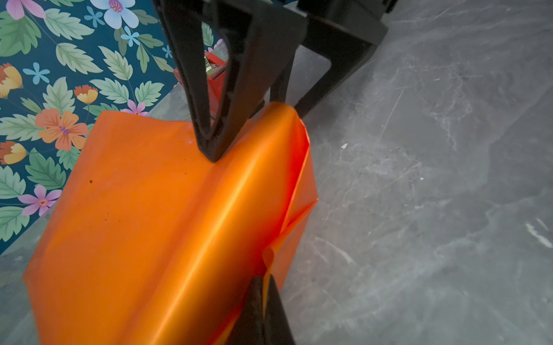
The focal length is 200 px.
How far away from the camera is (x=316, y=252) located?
0.14 meters

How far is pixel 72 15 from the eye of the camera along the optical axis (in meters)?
0.36

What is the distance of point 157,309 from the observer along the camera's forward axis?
70 mm

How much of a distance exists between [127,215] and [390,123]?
20.7 cm

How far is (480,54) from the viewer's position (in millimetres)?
187

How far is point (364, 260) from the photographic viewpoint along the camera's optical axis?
0.408ft

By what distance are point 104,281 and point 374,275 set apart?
144mm

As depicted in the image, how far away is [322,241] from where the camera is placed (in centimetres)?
13.9

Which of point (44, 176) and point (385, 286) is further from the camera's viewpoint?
point (44, 176)

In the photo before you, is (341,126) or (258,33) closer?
(258,33)

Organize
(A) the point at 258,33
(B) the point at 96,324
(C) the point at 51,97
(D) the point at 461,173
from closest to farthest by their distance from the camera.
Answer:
(A) the point at 258,33
(B) the point at 96,324
(D) the point at 461,173
(C) the point at 51,97

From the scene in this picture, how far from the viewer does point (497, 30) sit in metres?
0.20

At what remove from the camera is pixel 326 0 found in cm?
8.1

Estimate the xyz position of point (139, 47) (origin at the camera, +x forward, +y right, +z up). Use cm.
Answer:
(45.0, -31.8, 27.2)

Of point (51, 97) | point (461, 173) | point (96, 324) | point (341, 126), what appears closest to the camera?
point (96, 324)

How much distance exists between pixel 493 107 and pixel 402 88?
6.6 centimetres

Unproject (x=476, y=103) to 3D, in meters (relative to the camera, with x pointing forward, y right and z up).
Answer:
(0.159, 0.150, 0.049)

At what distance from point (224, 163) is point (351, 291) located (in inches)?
3.82

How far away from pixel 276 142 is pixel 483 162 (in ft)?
0.44

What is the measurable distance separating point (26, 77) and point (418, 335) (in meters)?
0.61

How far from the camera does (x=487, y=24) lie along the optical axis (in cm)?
20.6

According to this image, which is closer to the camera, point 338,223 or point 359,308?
point 359,308

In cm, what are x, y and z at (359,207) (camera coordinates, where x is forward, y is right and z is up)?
(14.4, 5.7, -2.3)
